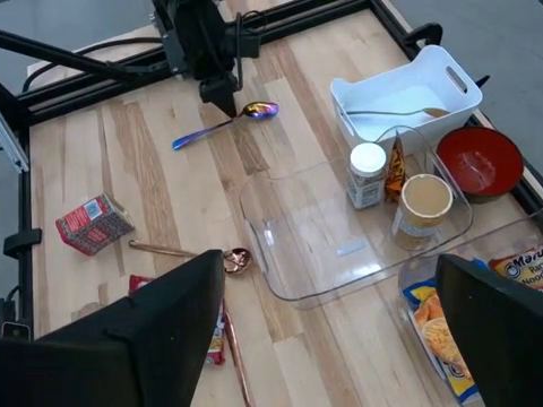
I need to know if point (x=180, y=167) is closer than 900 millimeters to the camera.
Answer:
Yes.
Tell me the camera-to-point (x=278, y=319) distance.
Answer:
About 497 millimeters.
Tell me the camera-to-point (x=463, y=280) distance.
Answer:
About 88 millimeters.
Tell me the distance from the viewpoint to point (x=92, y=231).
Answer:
About 551 millimeters.
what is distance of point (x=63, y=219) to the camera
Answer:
About 548 millimeters.
